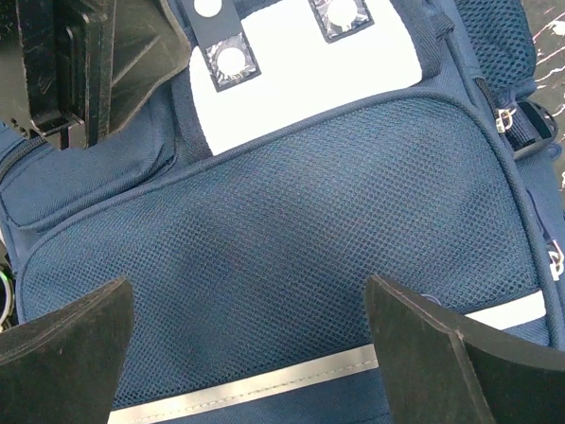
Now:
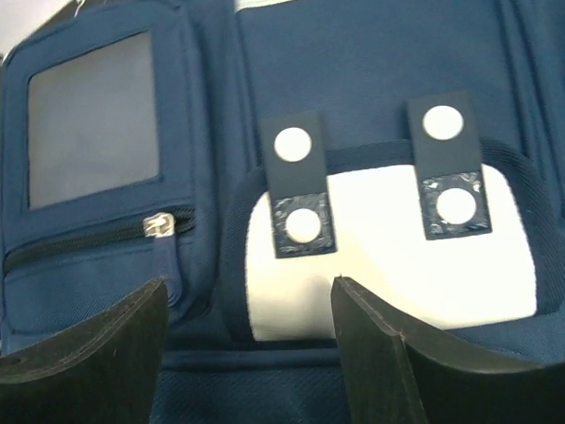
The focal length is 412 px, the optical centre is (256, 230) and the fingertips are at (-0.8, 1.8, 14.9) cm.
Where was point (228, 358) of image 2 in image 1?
[196, 167]
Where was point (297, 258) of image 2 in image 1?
[233, 87]
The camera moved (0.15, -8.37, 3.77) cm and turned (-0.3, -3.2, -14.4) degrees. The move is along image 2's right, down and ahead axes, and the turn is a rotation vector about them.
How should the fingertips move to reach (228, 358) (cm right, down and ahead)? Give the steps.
Match in image 1: (196, 167)
Lens distortion: small
Without the rotation = (196, 167) rotated by (0.3, 3.2, 14.4) degrees = (237, 155)
Shift in y = 155 - 358 = -203 px
Pixels from centre = 155 - 230 = -75 px
Depth = (focal length * move down - pixels from centre * move ahead) / shift = (412 * (-8.37) - (-75) * 3.77) / (-203) = (-3448.44 - (-282.75)) / (-203) = -3165.69 / (-203) = 15.6 cm
Right of the camera = (x - centre x) * depth / focal length = (228 - 256) * 15.6 / 412 = -1.1 cm
Down from the camera = (y - centre y) * depth / focal length = (358 - 230) * 15.6 / 412 = 4.8 cm
Offset = (right, down, depth) - fingertips = (-1.1, 4.8, 15.6) - (-0.8, 1.8, 14.9) = (-0.3, 3.0, 0.7) cm
Between the fingers? no
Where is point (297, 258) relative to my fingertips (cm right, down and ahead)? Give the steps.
Match in image 1: (233, 87)
Lens distortion: small
Without the rotation = (233, 87) rotated by (0.3, 3.2, 14.4) degrees = (292, 86)
Shift in y = 86 - 258 = -172 px
Pixels from centre = 86 - 230 = -144 px
Depth = (focal length * move down - pixels from centre * move ahead) / shift = (412 * (-8.37) - (-144) * 3.77) / (-172) = (-3448.44 - (-542.88)) / (-172) = -2905.56 / (-172) = 16.9 cm
Right of the camera = (x - centre x) * depth / focal length = (297 - 256) * 16.9 / 412 = 1.7 cm
Down from the camera = (y - centre y) * depth / focal length = (258 - 230) * 16.9 / 412 = 1.1 cm
Offset = (right, down, depth) - fingertips = (1.7, 1.1, 16.9) - (-0.8, 1.8, 14.9) = (2.5, -0.7, 2.0) cm
Between the fingers? no
